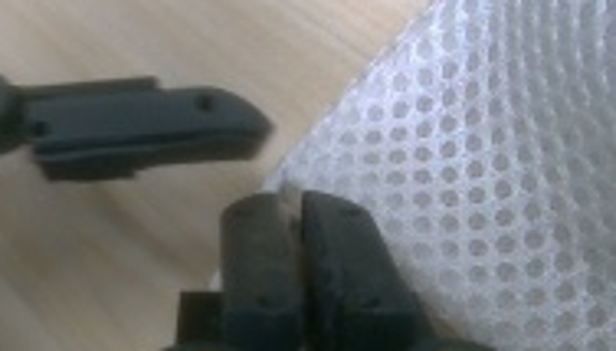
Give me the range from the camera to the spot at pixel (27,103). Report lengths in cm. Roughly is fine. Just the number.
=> 13
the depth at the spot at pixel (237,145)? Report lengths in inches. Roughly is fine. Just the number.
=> 5
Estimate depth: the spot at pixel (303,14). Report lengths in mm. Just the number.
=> 156
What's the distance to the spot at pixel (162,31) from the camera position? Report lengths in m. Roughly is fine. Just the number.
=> 0.17
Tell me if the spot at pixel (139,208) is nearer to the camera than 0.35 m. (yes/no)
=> yes
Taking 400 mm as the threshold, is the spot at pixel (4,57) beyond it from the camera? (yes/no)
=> no
